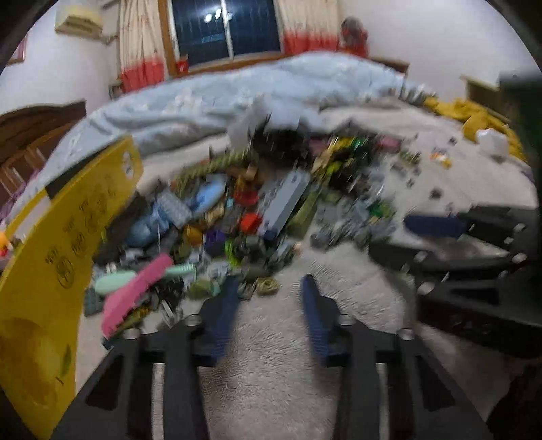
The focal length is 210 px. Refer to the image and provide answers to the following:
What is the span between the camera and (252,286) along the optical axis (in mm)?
130

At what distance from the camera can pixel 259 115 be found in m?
0.187

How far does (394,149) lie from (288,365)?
31.7 centimetres

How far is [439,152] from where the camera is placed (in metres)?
0.247

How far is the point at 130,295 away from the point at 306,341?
121mm

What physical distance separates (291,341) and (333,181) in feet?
0.484

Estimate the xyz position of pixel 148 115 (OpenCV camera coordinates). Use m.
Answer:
(-0.370, -0.338, 0.483)

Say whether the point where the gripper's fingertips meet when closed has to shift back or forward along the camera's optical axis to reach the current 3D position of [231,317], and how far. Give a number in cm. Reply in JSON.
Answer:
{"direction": "back", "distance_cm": 3.8}

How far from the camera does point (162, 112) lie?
0.489 meters

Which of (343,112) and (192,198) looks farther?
(343,112)

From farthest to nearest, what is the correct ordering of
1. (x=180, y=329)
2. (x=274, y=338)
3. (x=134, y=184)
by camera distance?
(x=134, y=184) > (x=274, y=338) > (x=180, y=329)

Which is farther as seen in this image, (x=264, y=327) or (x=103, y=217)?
(x=103, y=217)

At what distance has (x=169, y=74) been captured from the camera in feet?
5.795

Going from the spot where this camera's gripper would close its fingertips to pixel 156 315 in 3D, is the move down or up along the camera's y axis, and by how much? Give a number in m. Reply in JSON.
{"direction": "down", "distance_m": 0.026}

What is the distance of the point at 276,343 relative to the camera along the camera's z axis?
0.102 m

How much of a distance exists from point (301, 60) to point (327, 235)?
81.3 cm

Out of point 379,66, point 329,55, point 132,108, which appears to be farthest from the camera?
point 329,55

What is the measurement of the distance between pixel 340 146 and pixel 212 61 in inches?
109.16

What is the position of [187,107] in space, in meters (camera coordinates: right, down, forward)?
(-0.237, -0.340, 0.484)

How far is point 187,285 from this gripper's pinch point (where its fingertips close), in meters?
0.057

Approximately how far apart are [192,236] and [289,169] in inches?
4.06

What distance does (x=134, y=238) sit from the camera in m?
0.155

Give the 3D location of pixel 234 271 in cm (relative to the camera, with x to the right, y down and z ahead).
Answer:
(-2.5, 3.0, 13.9)

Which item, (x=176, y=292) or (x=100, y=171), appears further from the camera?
(x=100, y=171)

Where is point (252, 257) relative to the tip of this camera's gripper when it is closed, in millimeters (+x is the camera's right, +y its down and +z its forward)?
(-12, -14, 11)

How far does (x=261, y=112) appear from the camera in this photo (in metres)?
0.185

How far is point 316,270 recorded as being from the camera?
0.135 meters
